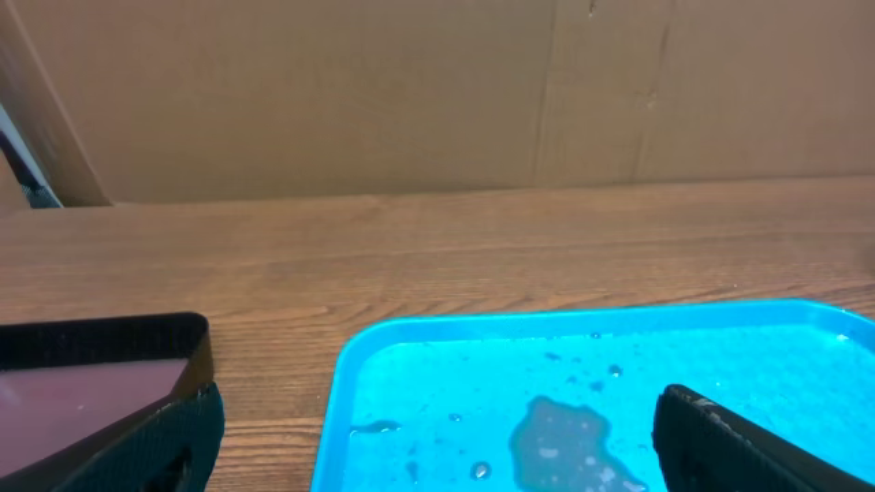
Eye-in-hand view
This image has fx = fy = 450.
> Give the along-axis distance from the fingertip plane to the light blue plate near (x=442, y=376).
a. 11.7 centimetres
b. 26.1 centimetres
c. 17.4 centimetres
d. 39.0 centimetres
c
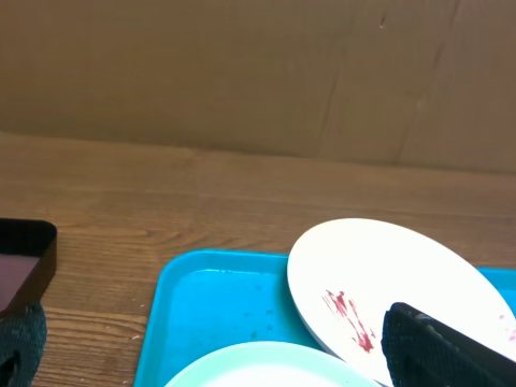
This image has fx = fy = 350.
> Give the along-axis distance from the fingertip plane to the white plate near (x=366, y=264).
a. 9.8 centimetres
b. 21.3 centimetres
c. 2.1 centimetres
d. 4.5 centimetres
b
